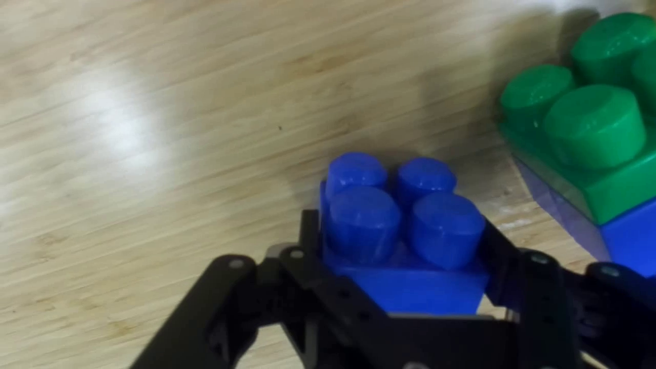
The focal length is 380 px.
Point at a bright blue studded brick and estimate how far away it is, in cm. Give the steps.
Location: (410, 287)
Endpoints: (323, 233), (480, 233)
Size in the image = 480 - 323 = 157 px
Physical size: about 5.7 cm
Depth = focal length * physical size / size in the image = 380 * 5.7 / 157 = 13.8 cm
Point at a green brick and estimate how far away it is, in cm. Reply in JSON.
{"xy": [589, 127], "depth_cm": 12.6}
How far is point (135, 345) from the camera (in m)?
0.24
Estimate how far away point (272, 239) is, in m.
0.21
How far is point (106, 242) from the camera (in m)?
0.20
